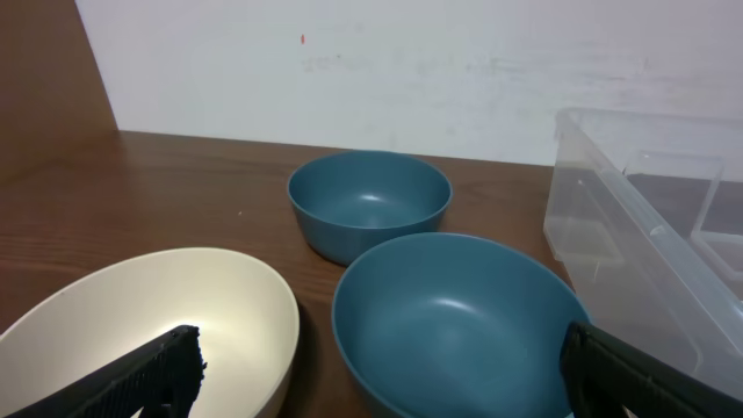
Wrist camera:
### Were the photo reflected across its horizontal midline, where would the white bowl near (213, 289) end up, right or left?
Left.

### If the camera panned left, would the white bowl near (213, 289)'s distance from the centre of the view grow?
No.

